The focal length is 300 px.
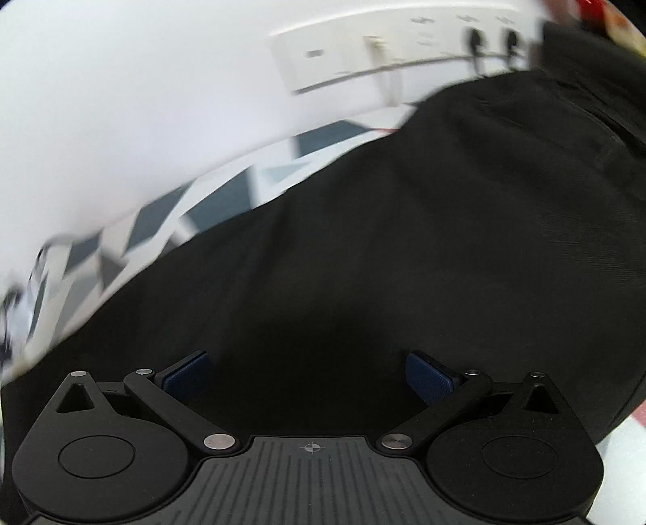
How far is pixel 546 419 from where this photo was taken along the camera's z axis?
5.0 centimetres

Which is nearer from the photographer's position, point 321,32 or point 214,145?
point 321,32

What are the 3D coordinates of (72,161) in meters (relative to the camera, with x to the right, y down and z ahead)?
(-0.335, -0.163, 0.299)

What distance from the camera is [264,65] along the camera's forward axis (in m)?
0.299

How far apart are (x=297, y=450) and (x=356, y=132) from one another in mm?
364

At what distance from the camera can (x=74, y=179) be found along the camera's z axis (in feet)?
1.044

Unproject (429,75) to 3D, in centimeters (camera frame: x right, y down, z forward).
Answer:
(17.0, -28.4, 32.5)

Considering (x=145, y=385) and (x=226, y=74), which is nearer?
(x=145, y=385)

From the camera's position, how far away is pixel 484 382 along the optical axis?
75 mm

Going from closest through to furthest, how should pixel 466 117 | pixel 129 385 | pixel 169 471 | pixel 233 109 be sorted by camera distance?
pixel 169 471 < pixel 129 385 < pixel 466 117 < pixel 233 109

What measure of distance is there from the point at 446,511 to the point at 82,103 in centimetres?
46.8

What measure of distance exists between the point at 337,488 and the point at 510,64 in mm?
554

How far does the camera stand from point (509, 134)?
0.204m

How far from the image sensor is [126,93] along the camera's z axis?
270mm

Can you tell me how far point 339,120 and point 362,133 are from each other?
5.8cm

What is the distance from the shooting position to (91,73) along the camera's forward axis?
0.759 ft

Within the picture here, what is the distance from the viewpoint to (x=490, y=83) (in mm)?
258
